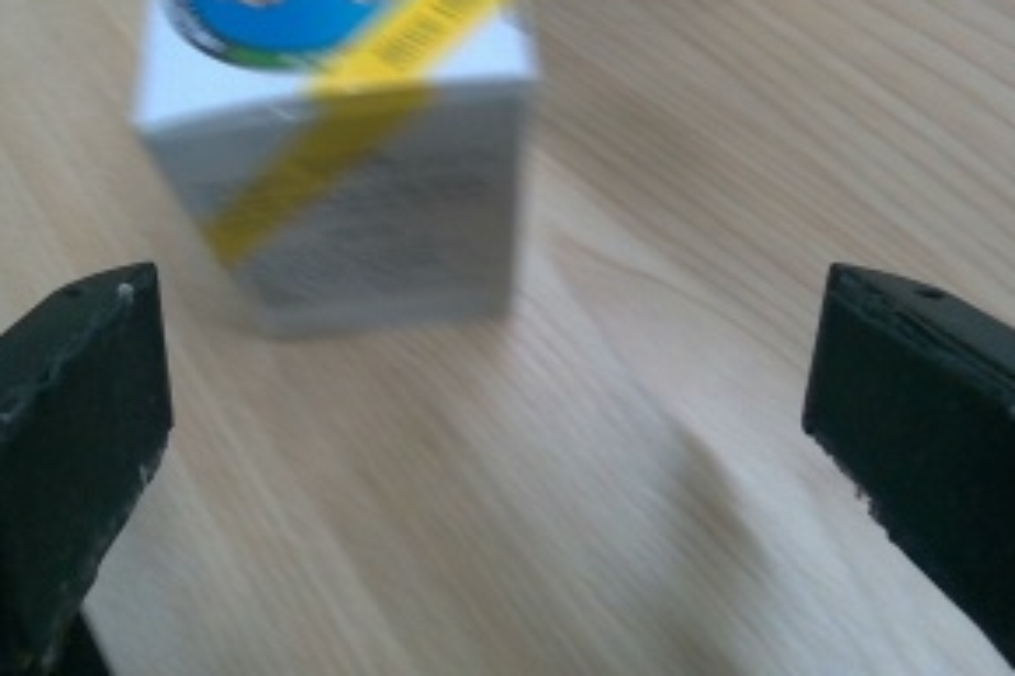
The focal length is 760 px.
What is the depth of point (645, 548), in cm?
11.9
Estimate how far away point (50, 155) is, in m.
0.17
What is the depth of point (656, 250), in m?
0.14
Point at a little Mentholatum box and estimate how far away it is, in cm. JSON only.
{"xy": [341, 71], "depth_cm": 9.2}
